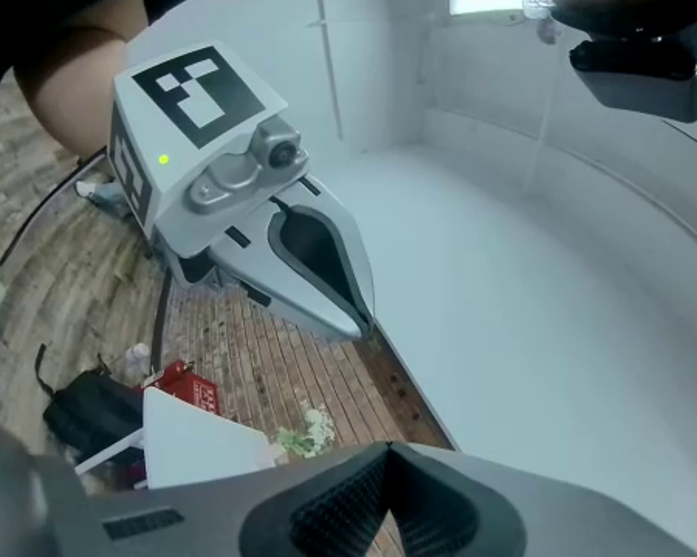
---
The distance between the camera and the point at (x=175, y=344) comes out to 138 cm.
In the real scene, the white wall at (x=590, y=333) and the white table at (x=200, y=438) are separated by 159 cm, point to point.
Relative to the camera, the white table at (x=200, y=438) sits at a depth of 53 cm.
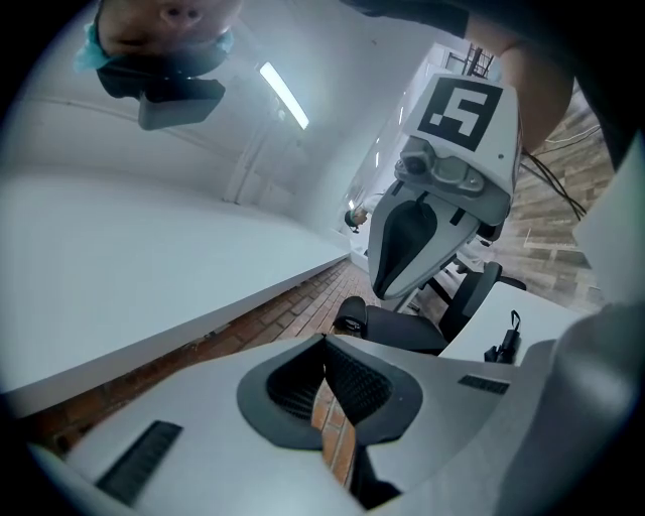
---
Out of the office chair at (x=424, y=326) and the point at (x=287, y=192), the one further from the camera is the point at (x=287, y=192).
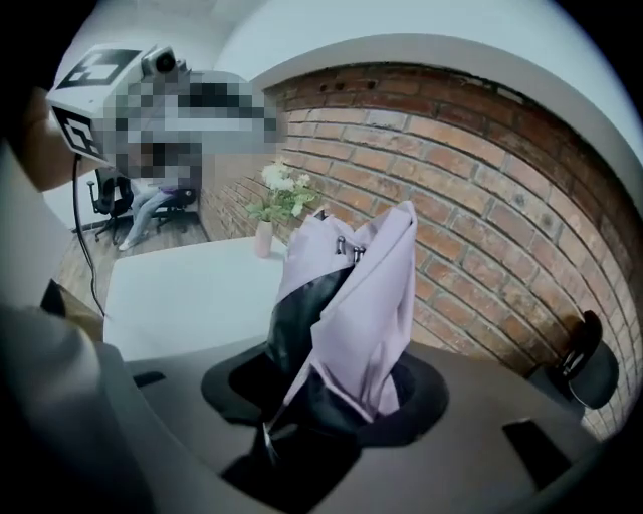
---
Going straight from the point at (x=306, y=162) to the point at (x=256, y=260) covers 38 cm.
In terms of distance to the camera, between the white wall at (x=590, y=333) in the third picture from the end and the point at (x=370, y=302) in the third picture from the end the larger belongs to the white wall at (x=590, y=333) in the third picture from the end.
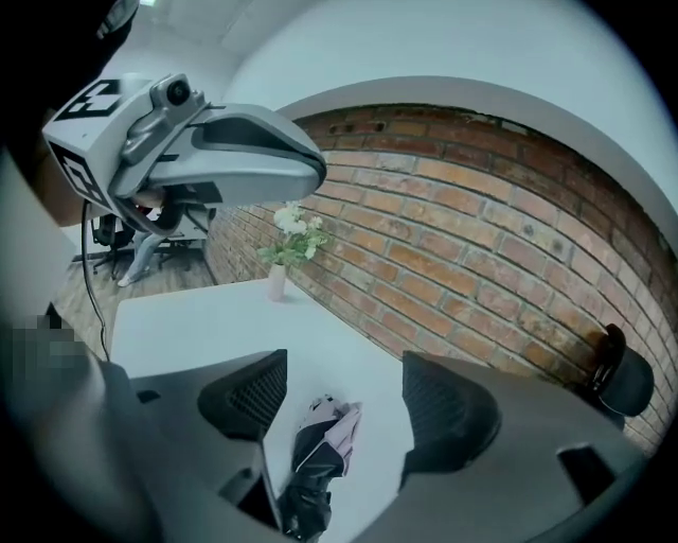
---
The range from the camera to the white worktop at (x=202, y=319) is 33 cm.
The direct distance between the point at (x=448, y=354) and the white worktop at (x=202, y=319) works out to 64 cm.
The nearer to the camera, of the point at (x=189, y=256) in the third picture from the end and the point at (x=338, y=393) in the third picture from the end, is the point at (x=338, y=393) in the third picture from the end.
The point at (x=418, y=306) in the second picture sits 203 cm from the camera.
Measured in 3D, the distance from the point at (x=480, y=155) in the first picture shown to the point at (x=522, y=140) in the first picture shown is 49 cm.
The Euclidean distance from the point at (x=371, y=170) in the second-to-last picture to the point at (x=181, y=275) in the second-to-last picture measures 58 cm.
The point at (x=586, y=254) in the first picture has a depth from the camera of 106 cm.
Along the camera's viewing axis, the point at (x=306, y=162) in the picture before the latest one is 48 cm out.
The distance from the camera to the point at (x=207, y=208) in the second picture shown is 101 cm.
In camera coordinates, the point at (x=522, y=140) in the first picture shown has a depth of 149 cm.
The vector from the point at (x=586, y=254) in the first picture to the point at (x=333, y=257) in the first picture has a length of 176 cm.
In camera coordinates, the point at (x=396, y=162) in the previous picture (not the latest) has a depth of 32 cm.
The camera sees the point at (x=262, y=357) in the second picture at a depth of 7 cm.
